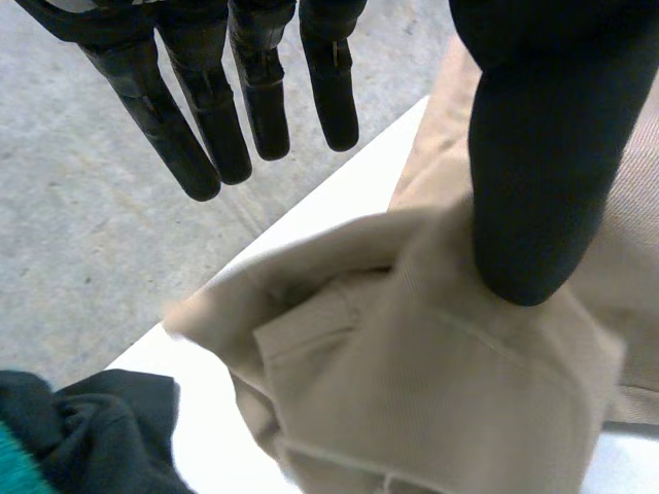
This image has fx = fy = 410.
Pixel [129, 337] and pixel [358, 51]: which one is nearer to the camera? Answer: pixel [129, 337]
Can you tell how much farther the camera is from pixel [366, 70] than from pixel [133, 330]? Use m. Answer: 0.101
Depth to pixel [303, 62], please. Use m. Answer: 0.589
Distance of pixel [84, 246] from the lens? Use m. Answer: 0.498
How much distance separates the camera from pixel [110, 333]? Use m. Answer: 0.527
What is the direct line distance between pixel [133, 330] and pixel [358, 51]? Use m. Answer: 0.529
